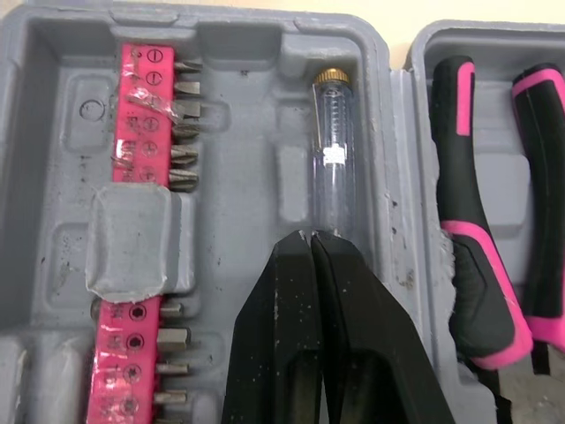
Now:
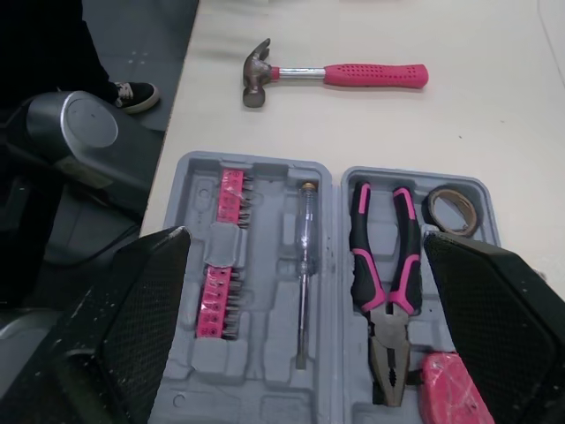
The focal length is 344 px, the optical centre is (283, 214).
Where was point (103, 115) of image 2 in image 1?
out of view
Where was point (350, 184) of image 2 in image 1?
[427, 66]
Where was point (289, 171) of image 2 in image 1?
[284, 42]
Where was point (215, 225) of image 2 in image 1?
[110, 192]
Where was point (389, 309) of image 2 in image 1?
[540, 361]
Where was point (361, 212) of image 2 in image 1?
[463, 132]
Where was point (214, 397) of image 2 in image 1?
out of view
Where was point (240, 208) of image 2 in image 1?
[173, 140]
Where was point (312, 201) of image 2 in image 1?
[343, 113]
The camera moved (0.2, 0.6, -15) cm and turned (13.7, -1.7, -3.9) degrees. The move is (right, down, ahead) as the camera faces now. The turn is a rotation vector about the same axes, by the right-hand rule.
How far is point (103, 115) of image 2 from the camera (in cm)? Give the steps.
Same point in image 1: out of view, so can't triangulate
Depth by eye ≈ 37.7 cm
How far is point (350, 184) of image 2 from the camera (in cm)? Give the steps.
Same point in image 1: (427, 66)
Lens distortion: small
With the camera's turn undone = (427, 66) rotated by (-13.7, 1.7, 3.9) degrees = (436, 164)
Disparity in x = 436 - 350 = 86 px
Pixels from centre = 436 - 283 = 153 px
Depth = (focal length × move right - pixels from centre × move ahead) / disparity = (344 × 0.2 - 153 × (-15)) / 86 = (68.8 - (-2295)) / 86 = 2363.8 / 86 = 27.5 cm
